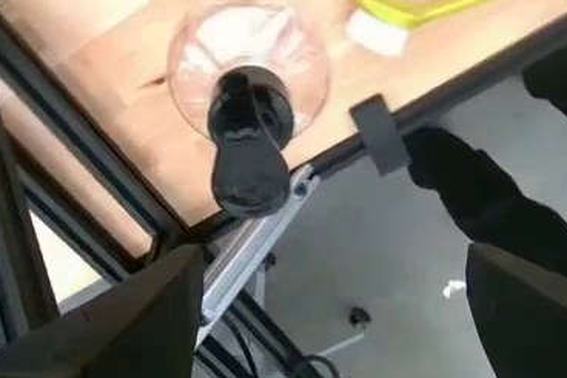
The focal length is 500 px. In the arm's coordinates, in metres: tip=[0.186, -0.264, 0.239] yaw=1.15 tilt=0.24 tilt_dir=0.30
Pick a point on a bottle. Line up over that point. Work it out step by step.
Bottle: at (250, 62)
Spot straight below the gripper: (290, 136)
Offset right in the image: about -0.010 m
Offset up in the image: about 0.014 m
Image right, in the arm's axes = (cos(yaw), sin(yaw)) = (cos(1.15), sin(1.15)) = (0.408, 0.913)
Image up, in the arm's axes = (-sin(yaw), cos(yaw)) = (-0.913, 0.408)
Move = offset right * image right + offset up * image up = -0.010 * (0.408, 0.913) + 0.014 * (-0.913, 0.408) = (-0.017, -0.003) m
New position = tip + move = (0.186, -0.264) + (-0.017, -0.003) = (0.169, -0.267) m
Length of the move = sqrt((-0.017)^2 + (-0.003)^2) = 0.017 m
Lined up before moving (within 0.02 m)? 0.017 < 0.02, so yes
